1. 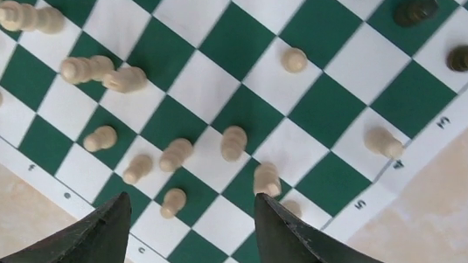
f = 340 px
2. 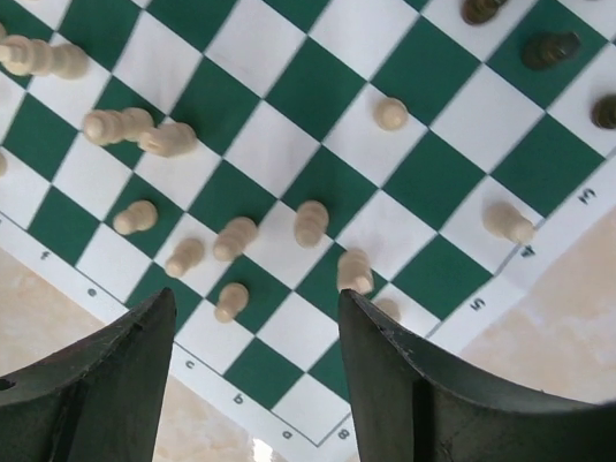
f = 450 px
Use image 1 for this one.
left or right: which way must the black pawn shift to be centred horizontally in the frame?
left
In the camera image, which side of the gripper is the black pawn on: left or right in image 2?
right
